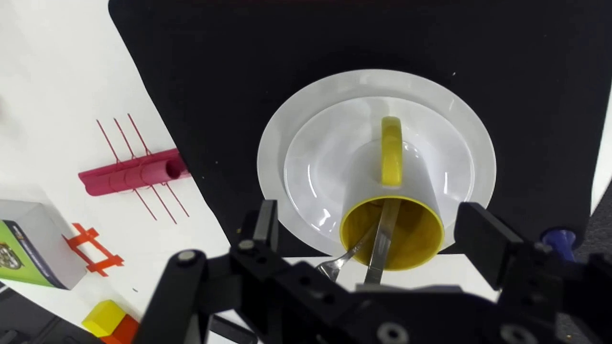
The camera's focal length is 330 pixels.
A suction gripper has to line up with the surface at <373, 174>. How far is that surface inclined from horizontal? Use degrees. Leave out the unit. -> 89
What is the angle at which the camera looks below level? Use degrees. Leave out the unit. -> 54
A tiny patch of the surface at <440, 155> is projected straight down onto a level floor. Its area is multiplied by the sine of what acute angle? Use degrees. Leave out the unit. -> 74
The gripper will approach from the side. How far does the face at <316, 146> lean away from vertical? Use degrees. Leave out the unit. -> 70
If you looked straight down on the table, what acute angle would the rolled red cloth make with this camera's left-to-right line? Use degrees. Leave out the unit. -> 19
